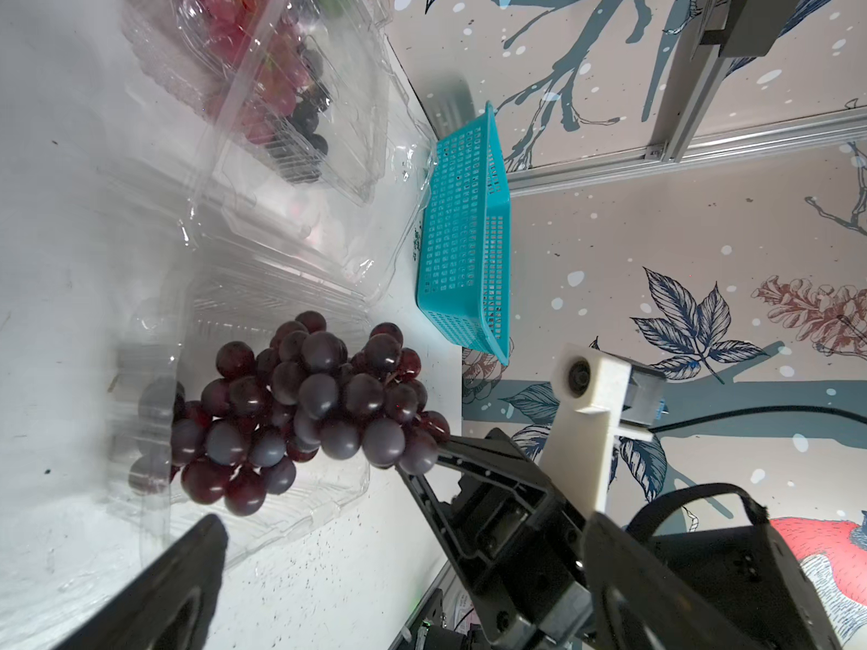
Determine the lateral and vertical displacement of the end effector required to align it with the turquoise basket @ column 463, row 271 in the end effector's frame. 8.5 centimetres to the right; 8.4 centimetres down.
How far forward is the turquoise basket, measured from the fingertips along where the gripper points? Roughly 41.5 centimetres.
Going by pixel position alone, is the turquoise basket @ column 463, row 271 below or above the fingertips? Above.
